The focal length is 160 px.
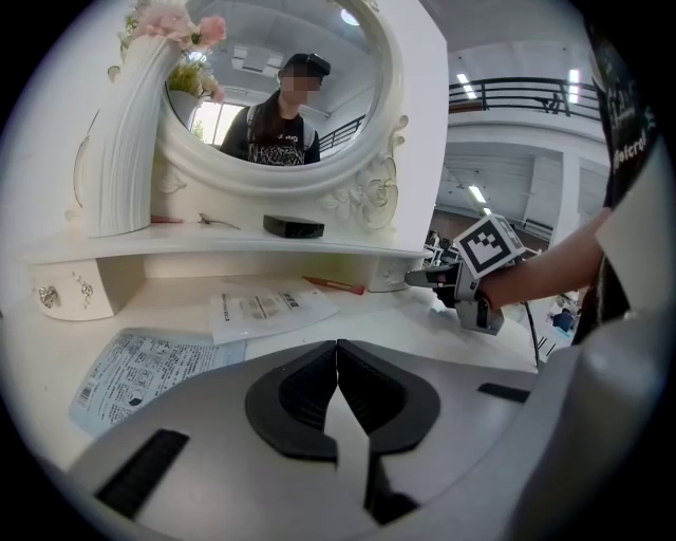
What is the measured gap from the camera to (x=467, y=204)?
330.1 centimetres

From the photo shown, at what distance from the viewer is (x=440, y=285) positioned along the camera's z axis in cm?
23.0

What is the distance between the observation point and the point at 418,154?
15.41 inches

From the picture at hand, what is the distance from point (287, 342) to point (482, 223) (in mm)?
273

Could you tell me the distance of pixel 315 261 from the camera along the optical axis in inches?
12.11

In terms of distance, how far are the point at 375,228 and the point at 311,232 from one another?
228 mm

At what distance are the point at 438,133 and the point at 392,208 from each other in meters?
0.435

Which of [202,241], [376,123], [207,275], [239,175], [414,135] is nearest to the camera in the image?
[202,241]

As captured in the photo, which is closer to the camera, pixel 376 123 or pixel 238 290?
pixel 238 290

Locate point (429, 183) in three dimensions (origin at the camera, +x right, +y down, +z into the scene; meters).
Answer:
(0.333, -0.305, 0.486)

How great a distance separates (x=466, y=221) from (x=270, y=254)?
4.980 meters

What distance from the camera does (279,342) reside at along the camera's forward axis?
14.6 centimetres

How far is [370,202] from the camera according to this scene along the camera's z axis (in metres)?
0.330

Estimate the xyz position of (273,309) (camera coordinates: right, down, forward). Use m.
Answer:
(-0.080, 0.052, 0.190)

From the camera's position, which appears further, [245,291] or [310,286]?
[310,286]

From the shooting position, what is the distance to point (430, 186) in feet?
1.634

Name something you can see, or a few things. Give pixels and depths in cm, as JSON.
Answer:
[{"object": "drawer", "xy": [395, 276], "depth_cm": 29.7}, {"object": "white packet", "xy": [268, 310], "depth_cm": 18.7}]

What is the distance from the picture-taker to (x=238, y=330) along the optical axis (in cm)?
14.3
